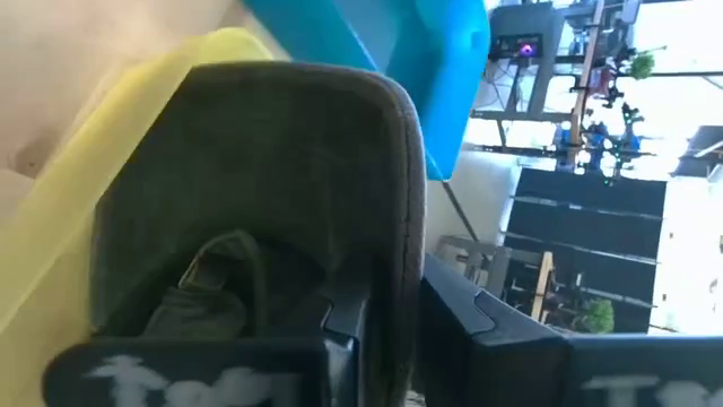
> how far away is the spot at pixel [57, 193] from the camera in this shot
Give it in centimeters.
~14.2cm
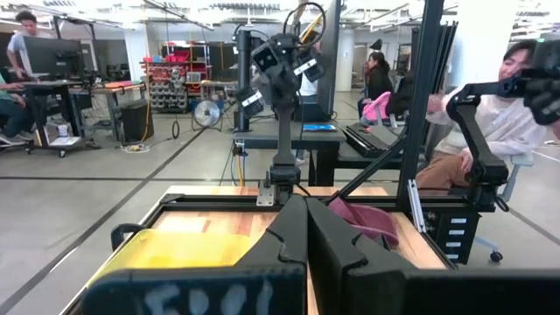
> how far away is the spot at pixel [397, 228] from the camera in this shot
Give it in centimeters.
~72.0cm
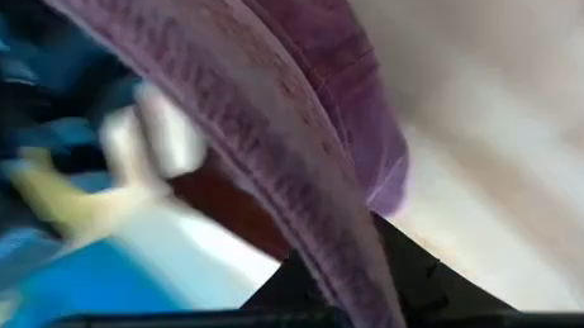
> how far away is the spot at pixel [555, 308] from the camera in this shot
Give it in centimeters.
~24.1cm
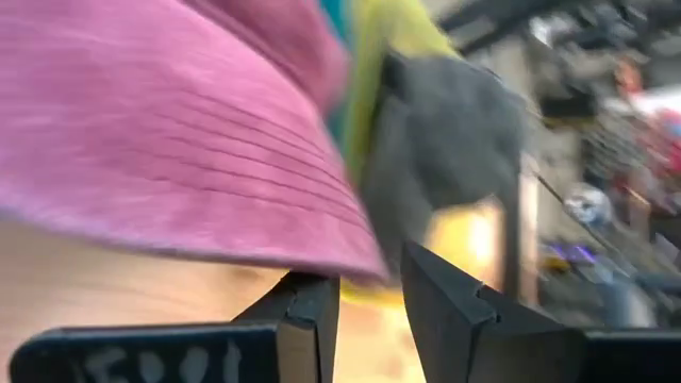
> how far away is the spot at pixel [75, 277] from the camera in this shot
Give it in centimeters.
~18.2cm
